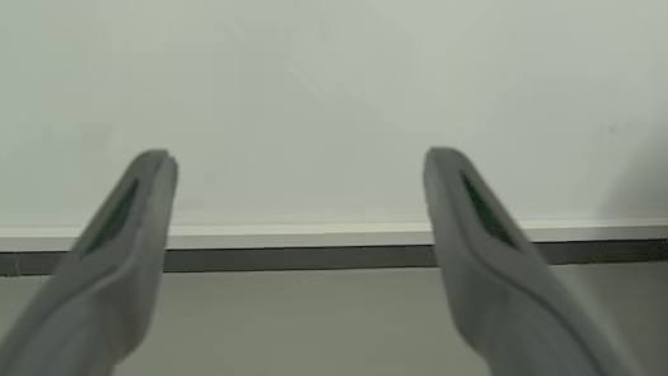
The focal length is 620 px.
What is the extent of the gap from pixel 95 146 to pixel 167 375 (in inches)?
9.76

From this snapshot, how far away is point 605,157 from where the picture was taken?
0.749 metres

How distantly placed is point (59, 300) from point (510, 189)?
2.377 feet

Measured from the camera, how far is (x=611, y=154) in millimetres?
748

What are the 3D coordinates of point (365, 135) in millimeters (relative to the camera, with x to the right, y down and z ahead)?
(34, -57, 675)

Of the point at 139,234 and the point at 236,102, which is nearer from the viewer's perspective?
the point at 139,234

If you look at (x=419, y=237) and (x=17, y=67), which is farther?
(x=419, y=237)

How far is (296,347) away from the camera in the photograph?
0.695 m

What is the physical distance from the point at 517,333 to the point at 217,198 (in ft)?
2.095

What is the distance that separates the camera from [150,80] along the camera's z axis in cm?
59.2

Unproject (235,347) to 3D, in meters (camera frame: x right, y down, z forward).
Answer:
(-0.108, 0.172, 0.684)

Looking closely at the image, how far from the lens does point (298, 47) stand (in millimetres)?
596

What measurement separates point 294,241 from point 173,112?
0.219 metres

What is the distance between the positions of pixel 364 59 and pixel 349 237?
0.231 m

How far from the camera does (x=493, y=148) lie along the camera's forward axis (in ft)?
2.342

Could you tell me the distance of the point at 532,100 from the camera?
0.680 m

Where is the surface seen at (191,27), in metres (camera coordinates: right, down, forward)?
(-0.135, -0.152, 0.565)

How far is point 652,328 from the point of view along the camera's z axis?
775mm

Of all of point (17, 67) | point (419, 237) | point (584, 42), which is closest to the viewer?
point (17, 67)

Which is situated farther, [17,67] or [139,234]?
[17,67]

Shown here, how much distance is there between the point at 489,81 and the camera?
2.154 feet

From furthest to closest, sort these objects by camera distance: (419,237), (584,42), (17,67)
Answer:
(419,237)
(584,42)
(17,67)

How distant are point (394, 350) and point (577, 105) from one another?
0.337m
